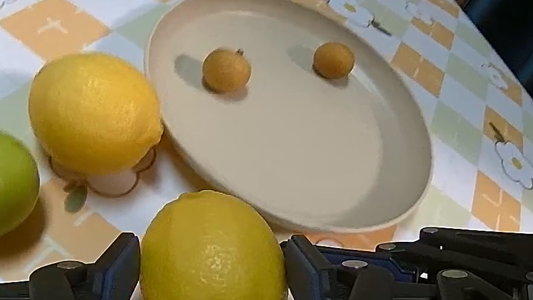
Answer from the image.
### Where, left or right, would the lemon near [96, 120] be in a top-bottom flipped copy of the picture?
Left

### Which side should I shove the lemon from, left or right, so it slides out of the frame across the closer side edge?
Right

